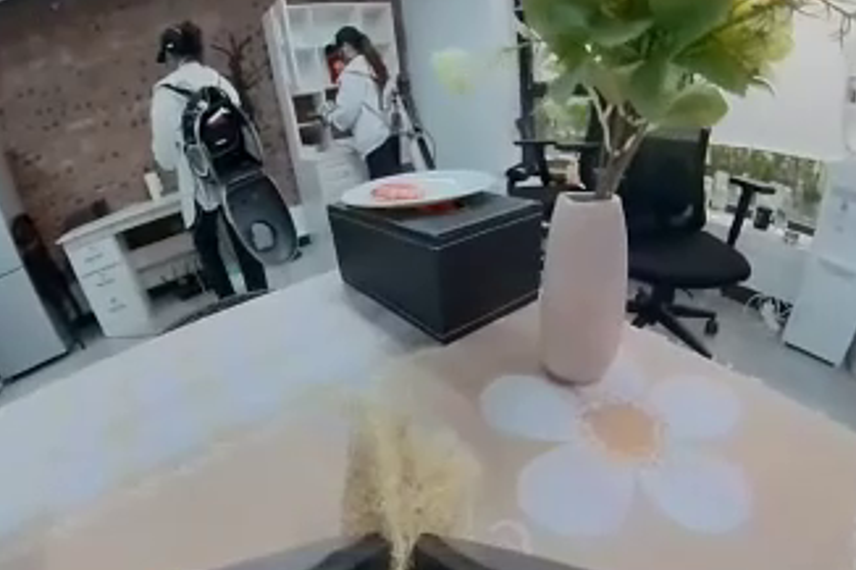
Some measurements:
Question: I'm wondering whether the pale vase is less wide than 8 cm.
(A) No (B) Yes
Answer: (B) Yes

